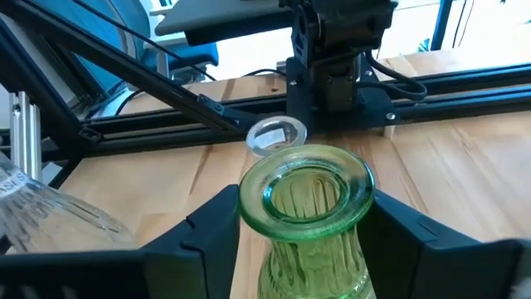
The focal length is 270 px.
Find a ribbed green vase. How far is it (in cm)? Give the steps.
Location: (306, 217)
Edges: (247, 222), (359, 221)
Size in the image = √((359 − 247)² + (222 − 221)²) = 112 px
Physical size ≈ 3.5 cm
Depth = focal length × physical size / size in the image = 270 × 3.5 / 112 = 8.4 cm
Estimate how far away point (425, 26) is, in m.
2.395
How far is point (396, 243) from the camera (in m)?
0.072
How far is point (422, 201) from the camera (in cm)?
24.1
